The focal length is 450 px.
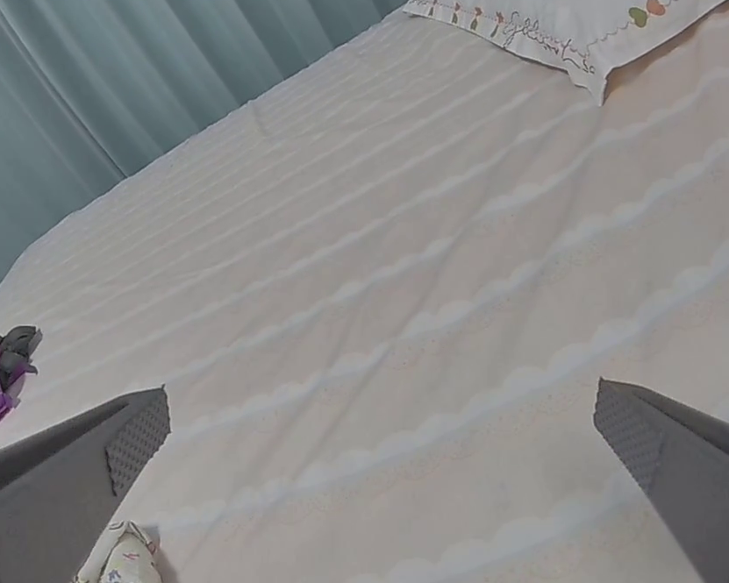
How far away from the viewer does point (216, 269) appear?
1.800ft

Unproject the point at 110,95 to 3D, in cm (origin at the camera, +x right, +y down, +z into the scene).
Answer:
(-91.2, -64.6, 137.8)

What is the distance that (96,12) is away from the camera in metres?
1.193

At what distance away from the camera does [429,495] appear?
0.246 m

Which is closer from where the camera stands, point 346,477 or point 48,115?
point 346,477

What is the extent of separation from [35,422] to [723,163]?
0.769m

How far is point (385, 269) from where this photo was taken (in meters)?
0.387

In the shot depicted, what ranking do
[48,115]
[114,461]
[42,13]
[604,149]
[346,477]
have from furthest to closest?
[48,115] > [42,13] > [604,149] > [346,477] > [114,461]

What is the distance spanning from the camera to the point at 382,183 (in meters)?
0.485

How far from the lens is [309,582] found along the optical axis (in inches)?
9.60

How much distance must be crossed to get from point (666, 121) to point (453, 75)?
33.8 cm

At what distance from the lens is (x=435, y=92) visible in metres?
0.572

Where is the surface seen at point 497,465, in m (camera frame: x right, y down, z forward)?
(0.068, 0.093, 0.236)

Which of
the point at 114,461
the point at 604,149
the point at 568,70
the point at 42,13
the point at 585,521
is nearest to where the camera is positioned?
the point at 114,461

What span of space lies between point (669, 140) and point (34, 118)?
1904 mm

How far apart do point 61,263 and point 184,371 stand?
81.1 cm

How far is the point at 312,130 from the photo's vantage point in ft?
2.385

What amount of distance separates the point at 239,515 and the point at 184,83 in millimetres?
1487

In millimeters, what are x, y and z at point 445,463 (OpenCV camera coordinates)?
(44, 96, 253)

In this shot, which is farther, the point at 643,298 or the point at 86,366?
the point at 86,366

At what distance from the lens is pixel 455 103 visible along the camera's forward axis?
51.9 centimetres

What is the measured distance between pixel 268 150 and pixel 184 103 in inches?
35.40

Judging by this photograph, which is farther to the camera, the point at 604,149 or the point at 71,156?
the point at 71,156
